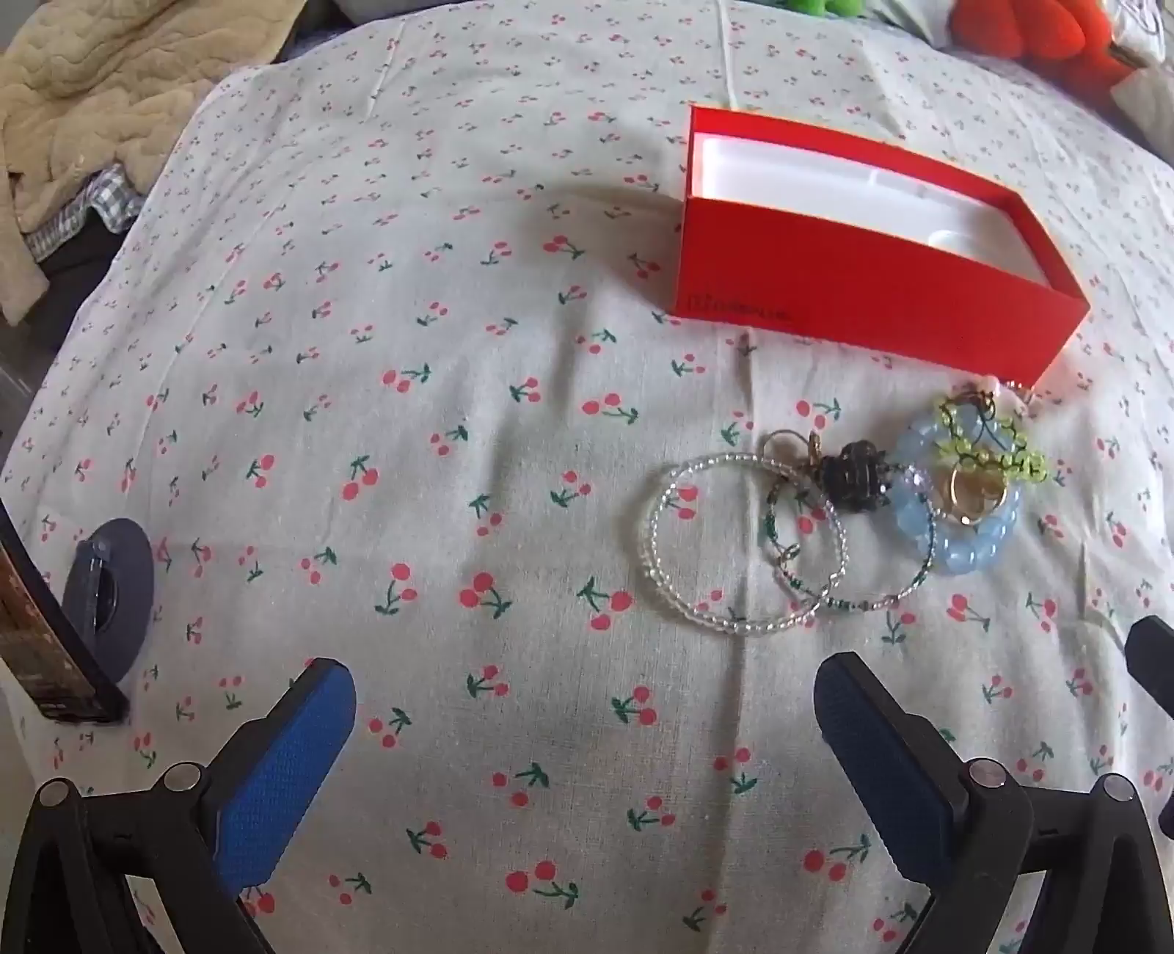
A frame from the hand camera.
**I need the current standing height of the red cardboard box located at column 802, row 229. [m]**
0.052

